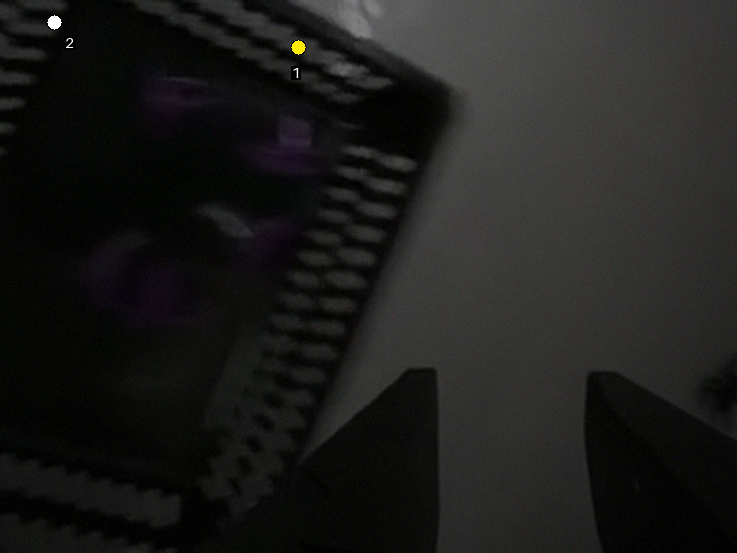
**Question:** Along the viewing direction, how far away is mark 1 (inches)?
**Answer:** 7.9 inches

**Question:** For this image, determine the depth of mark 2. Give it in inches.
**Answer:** 8.4 inches

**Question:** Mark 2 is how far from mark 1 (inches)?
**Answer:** 2.6 inches

